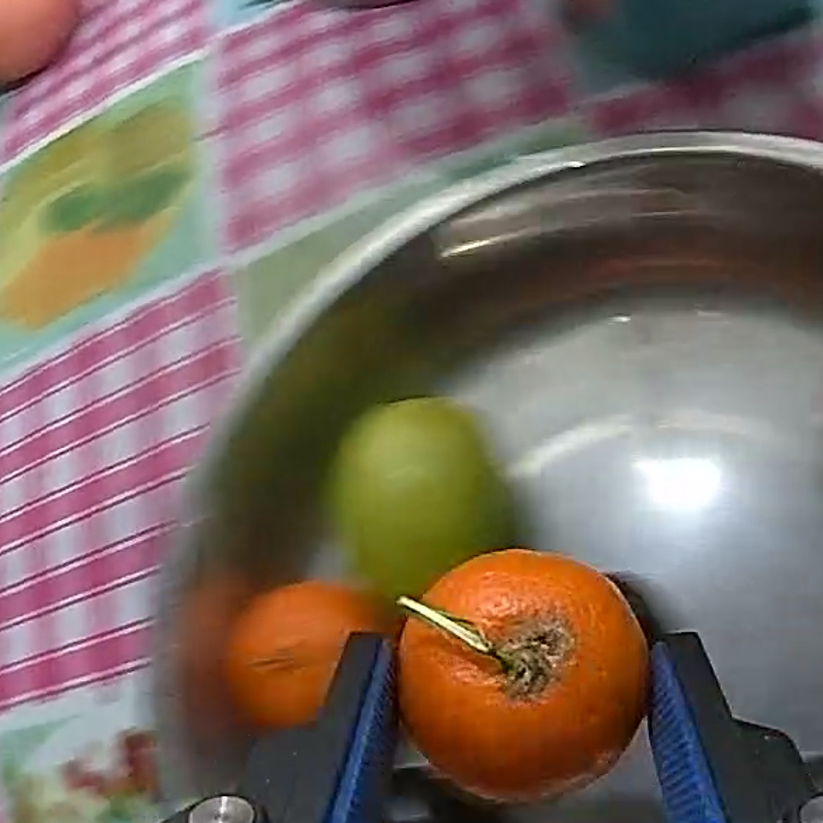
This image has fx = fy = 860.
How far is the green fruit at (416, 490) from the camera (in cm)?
19.1
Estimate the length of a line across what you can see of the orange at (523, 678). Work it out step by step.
True size ≈ 3.6 cm
Endpoints: (523, 549), (523, 801)
Size in pixels = 801 - 549 = 252 px
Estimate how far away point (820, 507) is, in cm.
19.1
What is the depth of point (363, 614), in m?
0.19
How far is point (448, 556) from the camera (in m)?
0.18
